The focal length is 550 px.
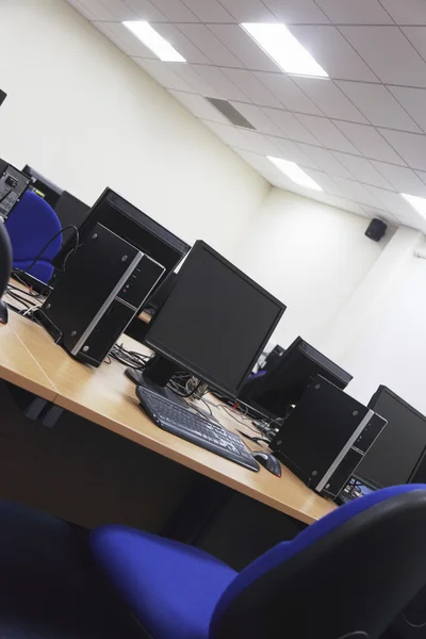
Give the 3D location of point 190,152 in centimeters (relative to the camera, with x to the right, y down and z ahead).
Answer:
(-29, -214, 703)

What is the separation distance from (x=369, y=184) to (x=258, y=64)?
5.46 ft

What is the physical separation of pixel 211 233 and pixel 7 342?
20.8 ft

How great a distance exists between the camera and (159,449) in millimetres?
1266

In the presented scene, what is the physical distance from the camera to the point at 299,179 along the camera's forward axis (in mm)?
6711

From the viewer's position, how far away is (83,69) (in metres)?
6.02

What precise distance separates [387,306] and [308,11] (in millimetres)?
3447

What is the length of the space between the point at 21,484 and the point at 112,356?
1.91ft

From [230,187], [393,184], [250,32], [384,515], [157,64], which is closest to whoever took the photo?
[384,515]

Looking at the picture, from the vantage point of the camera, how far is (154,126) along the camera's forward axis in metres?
6.69

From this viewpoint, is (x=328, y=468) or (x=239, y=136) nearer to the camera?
(x=328, y=468)

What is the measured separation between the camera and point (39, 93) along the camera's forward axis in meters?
5.75

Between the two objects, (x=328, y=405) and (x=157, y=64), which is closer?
(x=328, y=405)

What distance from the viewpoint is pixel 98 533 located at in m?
1.17

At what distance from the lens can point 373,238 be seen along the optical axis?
6320 mm

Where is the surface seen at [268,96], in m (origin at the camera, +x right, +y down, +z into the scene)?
(0.49, -1.96, 4.81)

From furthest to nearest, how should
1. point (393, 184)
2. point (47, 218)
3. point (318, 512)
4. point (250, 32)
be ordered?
point (393, 184) → point (250, 32) → point (47, 218) → point (318, 512)

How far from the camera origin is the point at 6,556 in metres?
1.38

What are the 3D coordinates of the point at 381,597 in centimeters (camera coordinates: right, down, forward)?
(27, 45, 88)

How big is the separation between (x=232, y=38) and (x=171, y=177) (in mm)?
2790

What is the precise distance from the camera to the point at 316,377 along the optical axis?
88.0 inches

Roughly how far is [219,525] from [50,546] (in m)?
0.70
